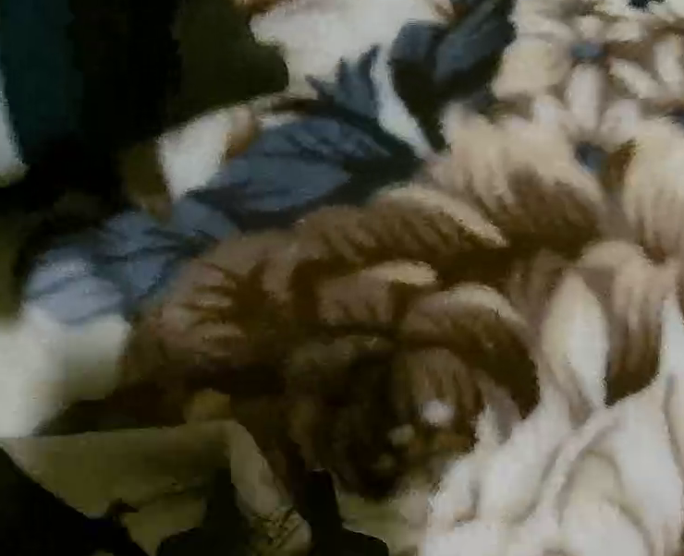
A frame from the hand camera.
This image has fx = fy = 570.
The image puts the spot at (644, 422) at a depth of 12 centimeters.
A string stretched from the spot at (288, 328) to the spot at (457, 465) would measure 5 centimeters.
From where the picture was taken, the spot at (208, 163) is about 14 centimeters away.
